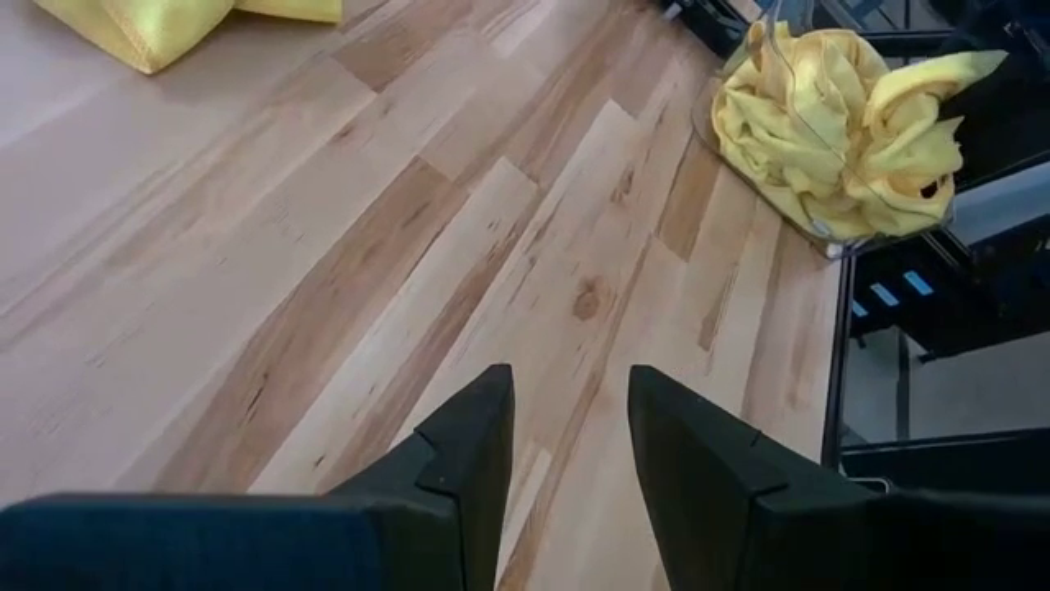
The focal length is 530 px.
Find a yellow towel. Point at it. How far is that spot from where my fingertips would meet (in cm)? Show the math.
Where the fingertips would meet: pixel (578, 393), depth ≈ 11.0 cm
Yellow towel: pixel (832, 133), depth ≈ 46.6 cm
Ahead = object depth − fingertip depth = 46.6 − 11.0 = 35.6 cm
Right of the fingertips ≈ 25.9 cm
Down from the fingertips ≈ -16.6 cm
Total distance = √(ahead² + right² + down²) = √(35.6² + 25.9² + (-16.6)²) = 47.1 cm
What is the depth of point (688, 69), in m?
0.57
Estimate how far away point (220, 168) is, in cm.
28.5
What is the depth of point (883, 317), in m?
0.78
